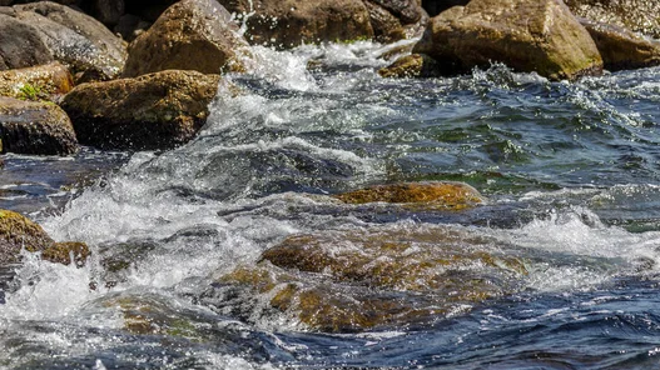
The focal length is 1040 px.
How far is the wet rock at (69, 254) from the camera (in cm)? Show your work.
Endpoints: (41, 252), (91, 253)
Actual span ≈ 30.8 cm
Span in pixels = √((91 - 41)² + (253 - 252)²) = 50 px
Distance = focal length · actual span / span in pixels = 1040 · 30.8 / 50 = 640.6 cm
